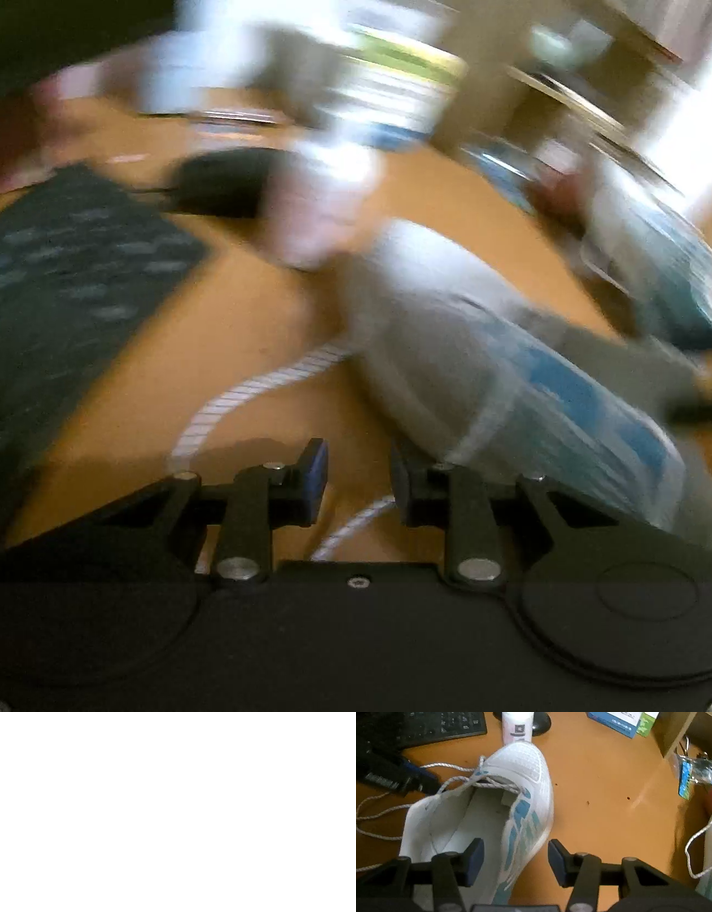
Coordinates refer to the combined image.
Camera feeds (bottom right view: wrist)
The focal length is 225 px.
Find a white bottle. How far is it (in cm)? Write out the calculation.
Location: (518, 719)
Edges: (501, 715), (533, 715)
Apparent span = 533 - 501 = 32 px
Real span: about 4.5 cm
Distance = focal length * real span / apparent span = 225 * 4.5 / 32 = 31.6 cm
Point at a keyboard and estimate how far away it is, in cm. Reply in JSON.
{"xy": [432, 719], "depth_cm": 36.9}
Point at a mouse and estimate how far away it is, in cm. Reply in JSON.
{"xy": [540, 723], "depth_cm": 36.4}
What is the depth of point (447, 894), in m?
0.06
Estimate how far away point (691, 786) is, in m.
0.32
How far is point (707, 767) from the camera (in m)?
0.32
